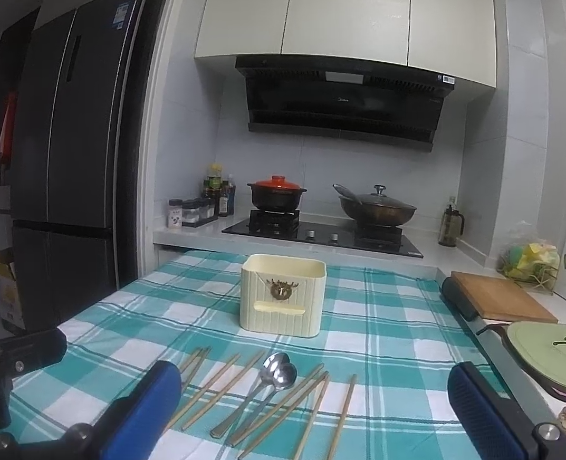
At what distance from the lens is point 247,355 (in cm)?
51.4

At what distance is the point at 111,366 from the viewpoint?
16.87 inches

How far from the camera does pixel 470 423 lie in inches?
3.12

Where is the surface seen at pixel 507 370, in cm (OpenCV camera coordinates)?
(37.6, 22.8, 41.1)

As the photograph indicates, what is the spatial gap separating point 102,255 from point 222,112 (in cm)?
92.2

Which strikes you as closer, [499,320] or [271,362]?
[271,362]

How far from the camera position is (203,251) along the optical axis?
1.107m

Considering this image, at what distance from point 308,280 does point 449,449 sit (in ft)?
1.198

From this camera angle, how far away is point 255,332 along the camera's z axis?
59.4 cm

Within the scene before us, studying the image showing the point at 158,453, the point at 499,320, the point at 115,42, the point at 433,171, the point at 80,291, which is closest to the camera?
the point at 158,453

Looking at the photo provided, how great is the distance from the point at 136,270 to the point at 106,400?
2.667ft

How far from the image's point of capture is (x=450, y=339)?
596 millimetres

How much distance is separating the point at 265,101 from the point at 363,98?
0.430 m

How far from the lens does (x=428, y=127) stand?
1.282m

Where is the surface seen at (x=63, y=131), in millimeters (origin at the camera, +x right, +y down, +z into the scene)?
(-941, -446, 1111)

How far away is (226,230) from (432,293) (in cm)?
74.7

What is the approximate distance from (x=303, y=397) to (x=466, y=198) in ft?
4.135

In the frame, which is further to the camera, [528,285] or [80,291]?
[80,291]

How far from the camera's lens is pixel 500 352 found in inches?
17.72

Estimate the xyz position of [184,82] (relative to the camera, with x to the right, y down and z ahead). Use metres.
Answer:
(-0.404, -0.602, 1.180)

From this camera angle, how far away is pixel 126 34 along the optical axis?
983 millimetres

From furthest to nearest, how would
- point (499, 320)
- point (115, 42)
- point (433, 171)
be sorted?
point (433, 171), point (115, 42), point (499, 320)

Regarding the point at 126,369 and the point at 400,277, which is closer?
the point at 126,369
